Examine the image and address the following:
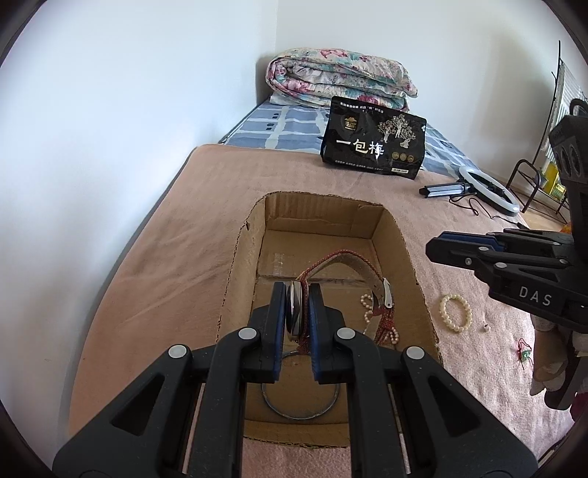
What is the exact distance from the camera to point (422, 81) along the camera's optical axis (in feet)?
3.711

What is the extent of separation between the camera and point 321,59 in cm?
77.8

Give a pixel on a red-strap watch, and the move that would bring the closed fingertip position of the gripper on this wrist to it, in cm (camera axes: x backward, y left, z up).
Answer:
(352, 257), offset (0.8, -3.2, 2.0)

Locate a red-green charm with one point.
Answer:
(524, 353)

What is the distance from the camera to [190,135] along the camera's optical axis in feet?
1.432

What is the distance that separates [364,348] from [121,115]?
370 mm

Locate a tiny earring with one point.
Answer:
[486,326]

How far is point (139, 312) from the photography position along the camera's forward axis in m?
0.202

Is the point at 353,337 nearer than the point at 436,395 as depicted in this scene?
No

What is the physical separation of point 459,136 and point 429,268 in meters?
1.755

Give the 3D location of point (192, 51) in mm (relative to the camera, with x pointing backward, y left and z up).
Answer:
(-330, 219, 385)

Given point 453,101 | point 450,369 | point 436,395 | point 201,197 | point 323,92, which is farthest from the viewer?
point 453,101

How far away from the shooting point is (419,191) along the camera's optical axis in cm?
43.7

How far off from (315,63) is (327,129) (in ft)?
2.162

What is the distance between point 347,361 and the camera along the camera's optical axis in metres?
0.068

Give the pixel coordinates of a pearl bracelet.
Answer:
[455,312]

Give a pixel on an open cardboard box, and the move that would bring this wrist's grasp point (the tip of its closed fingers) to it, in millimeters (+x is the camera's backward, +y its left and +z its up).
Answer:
(407,266), offset (-86, -119, -2)

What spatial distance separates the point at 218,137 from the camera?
603mm

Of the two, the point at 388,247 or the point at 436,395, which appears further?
the point at 388,247

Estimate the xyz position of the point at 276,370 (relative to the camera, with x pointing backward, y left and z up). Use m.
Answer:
(-0.066, 0.006, -0.047)

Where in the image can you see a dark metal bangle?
(299, 411)

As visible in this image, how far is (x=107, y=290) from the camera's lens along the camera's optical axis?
0.210 meters

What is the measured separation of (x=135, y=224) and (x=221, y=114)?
0.440 meters
